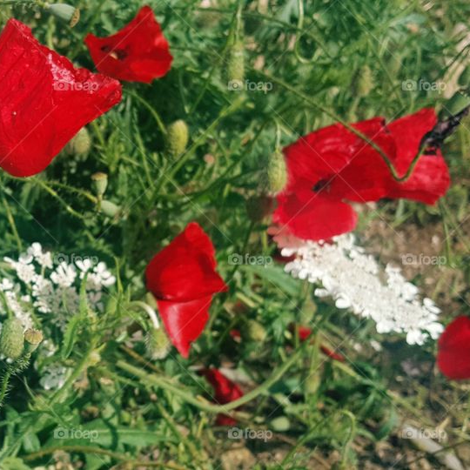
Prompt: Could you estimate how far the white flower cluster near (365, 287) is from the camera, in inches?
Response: 23.1

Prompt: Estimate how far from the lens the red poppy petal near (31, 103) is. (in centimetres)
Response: 47.1

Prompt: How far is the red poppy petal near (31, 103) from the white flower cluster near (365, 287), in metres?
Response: 0.199

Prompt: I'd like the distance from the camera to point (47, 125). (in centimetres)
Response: 47.3

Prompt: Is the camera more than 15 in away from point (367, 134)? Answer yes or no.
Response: Yes.

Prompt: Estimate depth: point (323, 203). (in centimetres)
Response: 57.6

